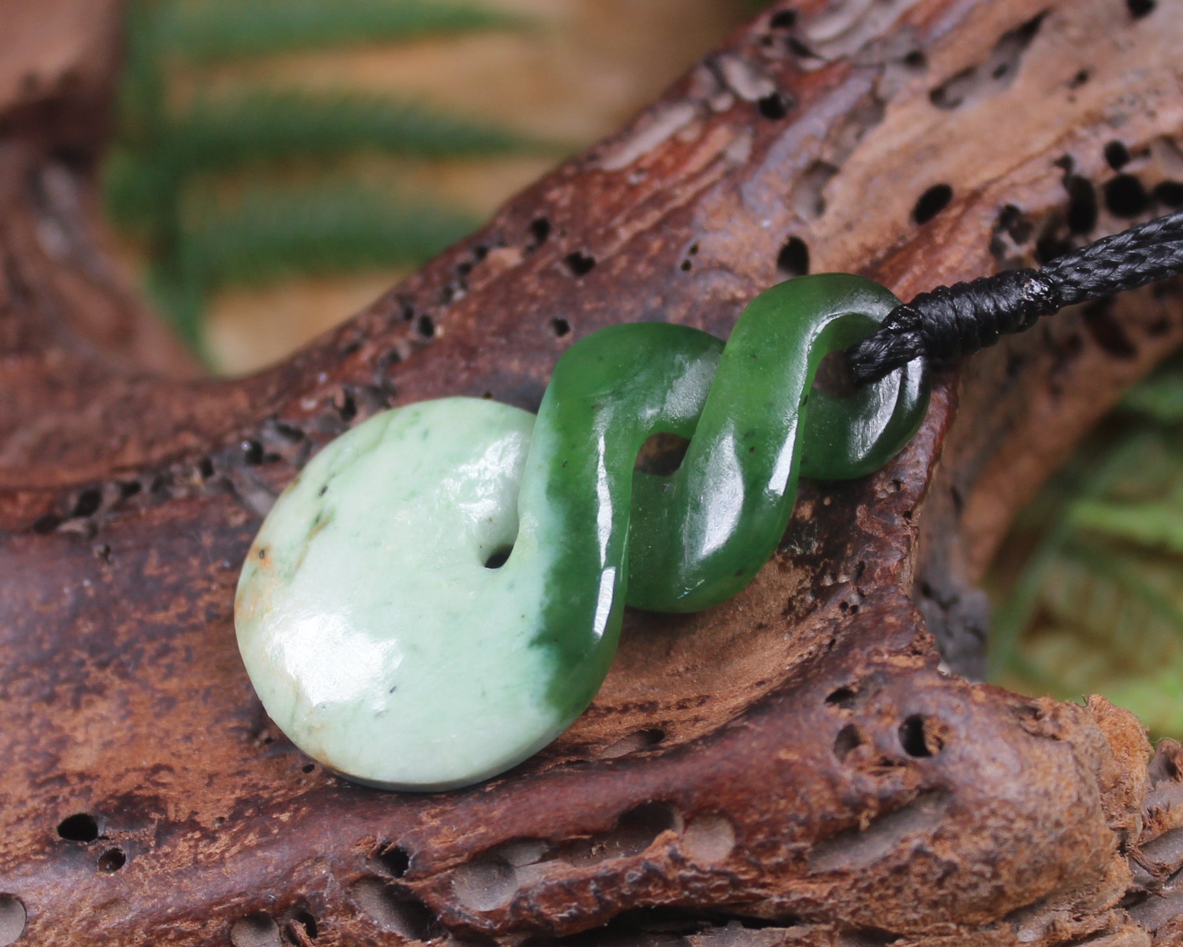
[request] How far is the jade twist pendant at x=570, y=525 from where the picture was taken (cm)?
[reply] 9.9
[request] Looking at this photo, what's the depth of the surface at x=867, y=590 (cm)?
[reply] 10.3
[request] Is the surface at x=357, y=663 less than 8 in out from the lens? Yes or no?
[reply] Yes.
